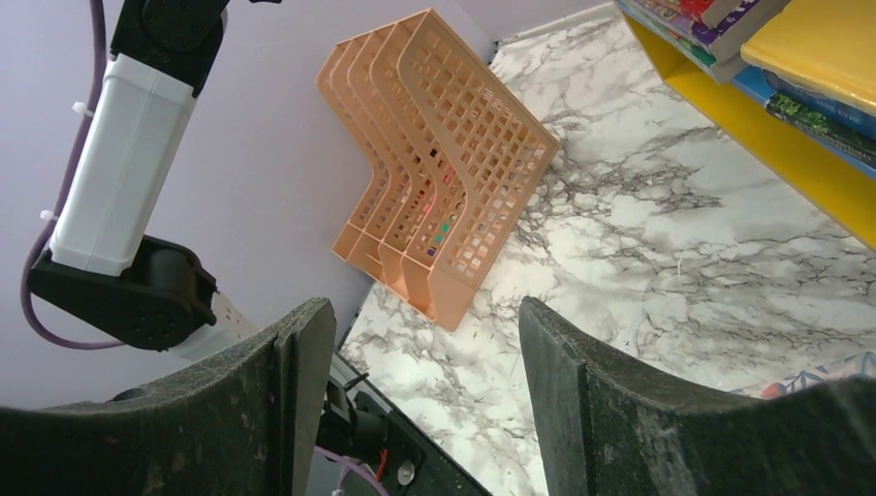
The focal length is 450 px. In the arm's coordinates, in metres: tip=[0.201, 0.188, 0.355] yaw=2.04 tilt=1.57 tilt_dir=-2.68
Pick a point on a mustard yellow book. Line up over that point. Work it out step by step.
Mustard yellow book: pixel (813, 45)
Going straight down, the gripper lands at: (744, 485)
Offset right in the image ~ 0.164 m
Offset up in the image ~ 0.166 m
Image right, in the arm's axes = (cos(yaw), sin(yaw)) = (cos(2.04), sin(2.04)) = (-0.452, 0.892)
Image up, in the arm's axes = (-sin(yaw), cos(yaw)) = (-0.892, -0.452)
Move = offset right * image right + offset up * image up = 0.164 * (-0.452, 0.892) + 0.166 * (-0.892, -0.452) = (-0.222, 0.071) m
Target = tip + move = (0.201, 0.188) + (-0.222, 0.071) = (-0.021, 0.259) m
Length of the move = sqrt((-0.222)**2 + 0.071**2) = 0.233 m
Lined up before moving (within 0.02 m)? 0.233 >= 0.02, so no
